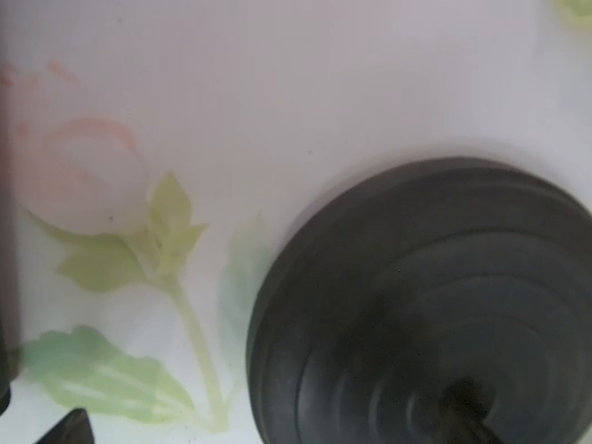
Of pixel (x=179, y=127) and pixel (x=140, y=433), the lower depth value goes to pixel (x=179, y=127).
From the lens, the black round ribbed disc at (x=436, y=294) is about 10.0 centimeters away.
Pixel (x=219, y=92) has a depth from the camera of 8.5 centimeters.
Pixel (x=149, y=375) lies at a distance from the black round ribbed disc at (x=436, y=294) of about 8.3 centimeters.
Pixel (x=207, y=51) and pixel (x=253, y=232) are 4.3 centimeters apart.
